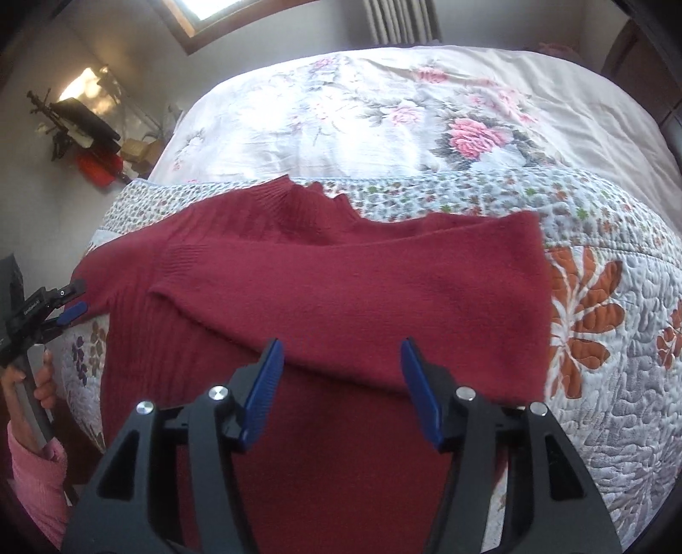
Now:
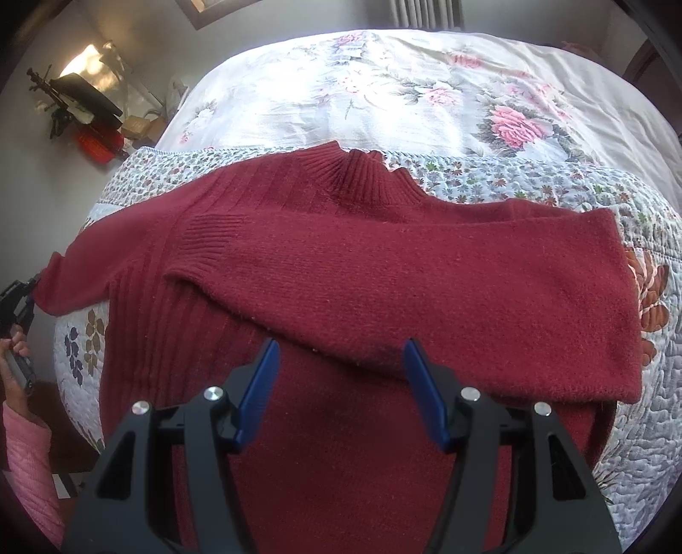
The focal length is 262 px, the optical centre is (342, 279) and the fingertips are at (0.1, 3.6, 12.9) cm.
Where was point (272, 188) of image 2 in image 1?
[231, 220]
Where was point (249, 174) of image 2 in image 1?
[215, 209]
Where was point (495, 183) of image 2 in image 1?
[425, 199]
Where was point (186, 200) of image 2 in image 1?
[169, 231]
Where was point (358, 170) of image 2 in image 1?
[297, 201]
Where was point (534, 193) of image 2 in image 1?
[460, 205]
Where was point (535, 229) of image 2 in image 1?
[439, 241]
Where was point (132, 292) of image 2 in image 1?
[127, 306]
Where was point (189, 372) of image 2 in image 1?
[171, 378]
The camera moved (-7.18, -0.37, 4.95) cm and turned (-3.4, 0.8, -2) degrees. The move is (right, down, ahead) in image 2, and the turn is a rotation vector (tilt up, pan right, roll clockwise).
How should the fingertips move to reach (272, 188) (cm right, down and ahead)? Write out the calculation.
Match in image 1: (231, 220)
Lens distortion: too large to triangulate
Depth ≈ 26.5 cm
Right of the camera ≈ -7.6 cm
Down from the camera ≈ -10.0 cm
Offset = (right, down, depth) − fingertips = (-7.6, -10.0, 26.5) − (0.1, 3.6, 12.9) = (-7.7, -13.6, 13.6) cm
Between the fingers? no
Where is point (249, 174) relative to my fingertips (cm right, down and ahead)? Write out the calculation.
Match in image 1: (215, 209)
Lens distortion: too large to triangulate
Depth ≈ 27.4 cm
Right of the camera ≈ -10.9 cm
Down from the camera ≈ -12.3 cm
Offset = (right, down, depth) − fingertips = (-10.9, -12.3, 27.4) − (0.1, 3.6, 12.9) = (-11.0, -15.9, 14.5) cm
Between the fingers? no
